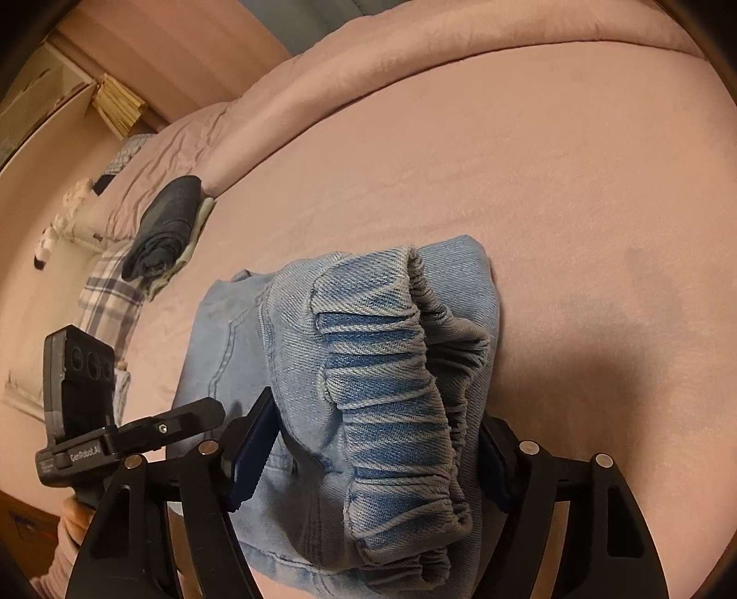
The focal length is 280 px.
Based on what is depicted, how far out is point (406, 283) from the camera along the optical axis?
0.074m

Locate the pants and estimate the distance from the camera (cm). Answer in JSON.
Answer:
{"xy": [387, 369], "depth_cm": 7.4}

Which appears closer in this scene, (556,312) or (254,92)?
(556,312)

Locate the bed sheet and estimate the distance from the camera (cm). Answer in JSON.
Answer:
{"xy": [461, 161], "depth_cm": 17.7}

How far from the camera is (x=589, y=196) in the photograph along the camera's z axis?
0.112 metres

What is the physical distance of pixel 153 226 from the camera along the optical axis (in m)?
0.421

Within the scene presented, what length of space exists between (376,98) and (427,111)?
134 millimetres

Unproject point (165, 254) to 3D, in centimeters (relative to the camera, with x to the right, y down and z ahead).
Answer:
(-37.5, -11.8, 42.9)

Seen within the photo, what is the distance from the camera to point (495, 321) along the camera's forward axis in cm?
10.8

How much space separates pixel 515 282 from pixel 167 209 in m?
0.591

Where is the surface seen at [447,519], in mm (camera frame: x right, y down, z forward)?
(23, 58, 64)

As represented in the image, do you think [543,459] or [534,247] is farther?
[534,247]

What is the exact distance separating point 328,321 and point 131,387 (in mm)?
552

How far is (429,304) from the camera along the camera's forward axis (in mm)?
85

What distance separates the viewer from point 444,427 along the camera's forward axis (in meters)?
0.074

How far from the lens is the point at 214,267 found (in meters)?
0.337

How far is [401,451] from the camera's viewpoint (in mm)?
71

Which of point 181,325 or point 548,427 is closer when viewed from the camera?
point 548,427

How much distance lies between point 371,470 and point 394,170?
220 mm
